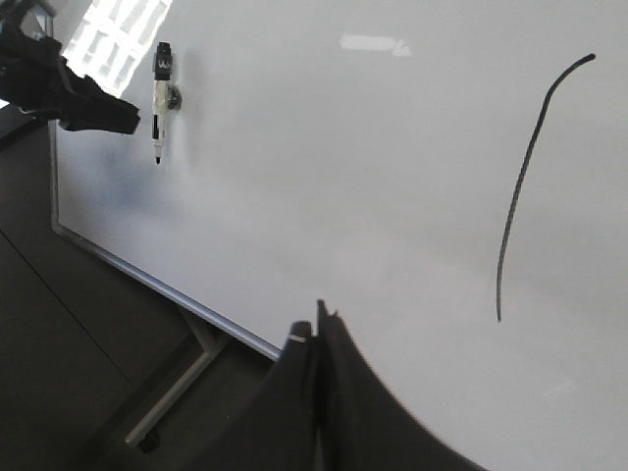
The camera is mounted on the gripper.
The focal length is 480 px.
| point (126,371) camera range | 114.2 cm |
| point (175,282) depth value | 64.7 cm |
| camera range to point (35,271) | 91.3 cm |
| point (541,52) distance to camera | 34.0 cm |
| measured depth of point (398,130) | 41.5 cm |
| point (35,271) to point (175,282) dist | 42.6 cm |
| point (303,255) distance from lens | 50.7 cm |
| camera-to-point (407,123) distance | 40.9 cm |
